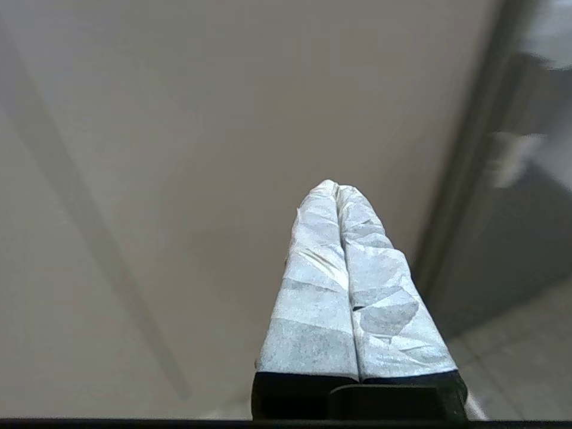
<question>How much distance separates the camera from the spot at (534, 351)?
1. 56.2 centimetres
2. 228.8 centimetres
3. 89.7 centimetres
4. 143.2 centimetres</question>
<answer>3</answer>
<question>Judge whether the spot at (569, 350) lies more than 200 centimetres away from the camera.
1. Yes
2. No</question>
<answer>2</answer>
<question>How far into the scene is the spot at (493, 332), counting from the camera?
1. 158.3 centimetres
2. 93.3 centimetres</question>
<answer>2</answer>
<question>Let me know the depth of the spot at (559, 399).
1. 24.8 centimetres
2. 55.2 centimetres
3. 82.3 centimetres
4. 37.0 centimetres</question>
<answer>3</answer>
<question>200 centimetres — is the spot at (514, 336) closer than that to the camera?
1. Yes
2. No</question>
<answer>1</answer>
